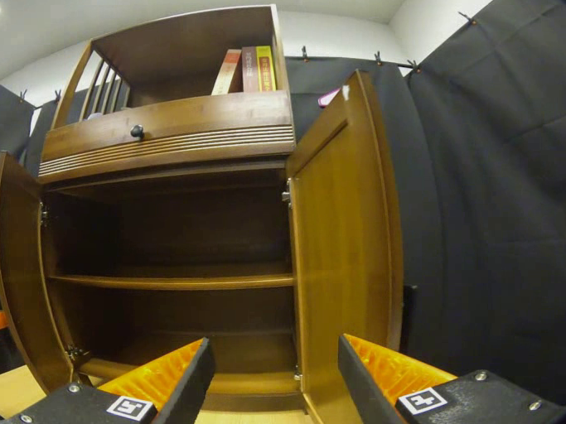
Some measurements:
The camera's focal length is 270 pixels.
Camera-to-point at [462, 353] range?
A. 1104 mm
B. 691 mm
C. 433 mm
B. 691 mm
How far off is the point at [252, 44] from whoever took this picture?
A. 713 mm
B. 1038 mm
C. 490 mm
A. 713 mm
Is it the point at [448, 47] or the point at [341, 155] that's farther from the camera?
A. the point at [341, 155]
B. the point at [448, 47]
B. the point at [448, 47]
